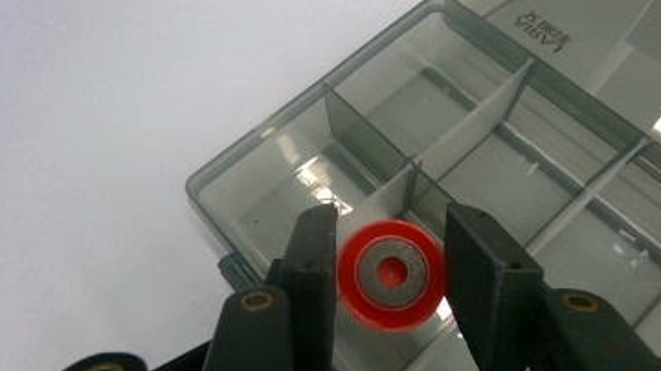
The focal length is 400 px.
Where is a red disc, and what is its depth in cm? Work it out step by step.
Pixel: (390, 234)
Opposite edges: (390, 221), (390, 329)
Apparent size = 329 - 221 = 108 px
True size: about 2.4 cm
Distance = focal length * true size / apparent size = 400 * 2.4 / 108 = 8.9 cm
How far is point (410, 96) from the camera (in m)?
0.194
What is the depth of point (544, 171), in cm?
17.7
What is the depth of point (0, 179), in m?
0.191
